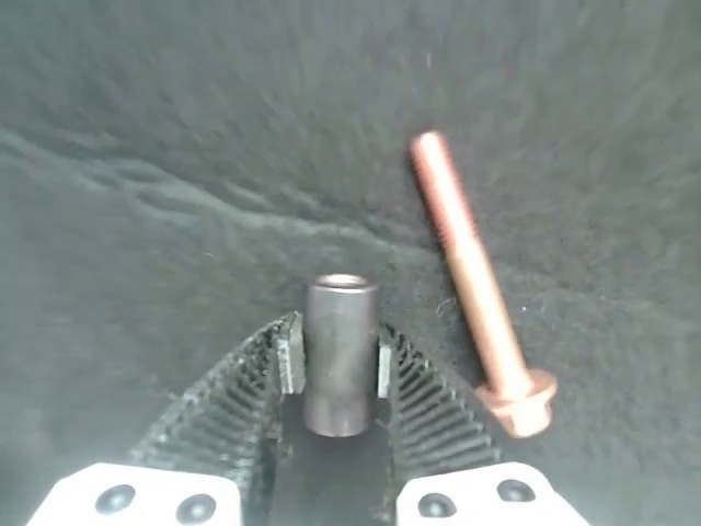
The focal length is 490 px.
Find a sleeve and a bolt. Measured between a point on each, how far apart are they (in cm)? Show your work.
Sleeve: at (341, 355), depth ≈ 11.7 cm
Bolt: at (473, 286), depth ≈ 12.4 cm
Difference in the image plane ≈ 3.7 cm
Depth difference = 12.4 - 11.7 = 0.7 cm
Straight-line distance = √(difference in the image plane² + depth difference²) = √(3.7² + 0.7²) = 3.8 cm
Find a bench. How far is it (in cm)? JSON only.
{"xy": [165, 132], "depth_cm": 13.5}
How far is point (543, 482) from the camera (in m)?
0.077
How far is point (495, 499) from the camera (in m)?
0.075
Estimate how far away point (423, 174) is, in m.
0.124
